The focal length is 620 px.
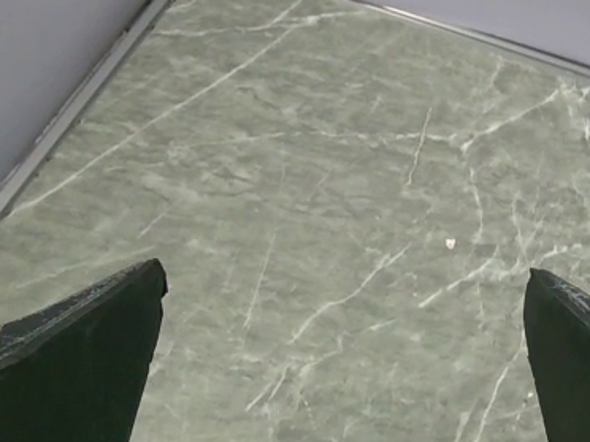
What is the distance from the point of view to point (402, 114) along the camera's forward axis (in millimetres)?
587

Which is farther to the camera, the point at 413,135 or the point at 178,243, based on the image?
the point at 413,135

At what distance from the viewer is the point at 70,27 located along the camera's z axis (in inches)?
22.05

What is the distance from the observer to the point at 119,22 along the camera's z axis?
64.6 centimetres

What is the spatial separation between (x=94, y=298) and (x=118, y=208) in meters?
0.385

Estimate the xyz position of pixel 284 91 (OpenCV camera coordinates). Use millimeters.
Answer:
(-9, -123, 587)

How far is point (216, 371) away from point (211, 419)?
0.032 metres

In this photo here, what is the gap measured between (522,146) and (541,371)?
0.495 m

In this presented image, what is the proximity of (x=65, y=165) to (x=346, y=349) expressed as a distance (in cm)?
26.4

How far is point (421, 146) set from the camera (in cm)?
56.7

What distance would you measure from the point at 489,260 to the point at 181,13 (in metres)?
0.388

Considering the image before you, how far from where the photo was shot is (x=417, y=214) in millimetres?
520

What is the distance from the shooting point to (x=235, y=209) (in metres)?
0.504

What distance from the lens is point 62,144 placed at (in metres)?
0.522

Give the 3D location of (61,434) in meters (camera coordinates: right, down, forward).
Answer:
(-0.038, 0.035, 0.106)

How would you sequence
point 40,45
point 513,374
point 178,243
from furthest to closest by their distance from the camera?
1. point 40,45
2. point 178,243
3. point 513,374

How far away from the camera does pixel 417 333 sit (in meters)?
0.457

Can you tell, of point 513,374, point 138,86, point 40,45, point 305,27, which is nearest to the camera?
point 513,374

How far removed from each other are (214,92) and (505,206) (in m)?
0.282

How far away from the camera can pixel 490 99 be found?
61.7 centimetres

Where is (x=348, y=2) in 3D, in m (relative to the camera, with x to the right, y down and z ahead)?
(0.059, -0.243, 0.681)

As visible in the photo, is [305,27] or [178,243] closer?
[178,243]
